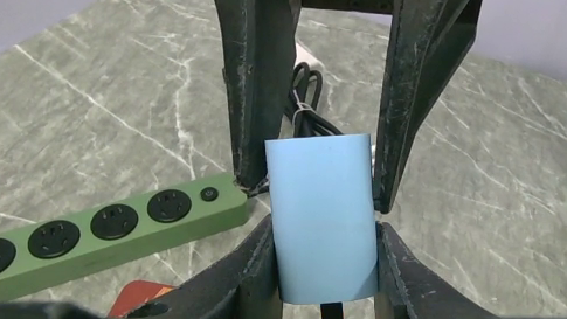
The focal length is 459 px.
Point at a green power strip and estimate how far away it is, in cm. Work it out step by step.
Location: (97, 232)
Edge pixels: (101, 208), (118, 265)
Size in pixels = √((118 - 101)² + (265 - 208)²) = 59 px
Actual size ≈ 5.0 cm
Distance = focal length × actual size / size in pixels = 459 × 5.0 / 59 = 38.9 cm
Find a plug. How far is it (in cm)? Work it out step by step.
Location: (319, 208)
Edge pixels: (272, 223), (374, 217)
Size in pixels = √((374 - 272)² + (223 - 217)²) = 102 px
Actual size ≈ 2.6 cm
Distance = focal length × actual size / size in pixels = 459 × 2.6 / 102 = 11.7 cm
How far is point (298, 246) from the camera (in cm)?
11.3
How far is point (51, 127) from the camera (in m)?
0.481
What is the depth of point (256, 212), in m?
0.445
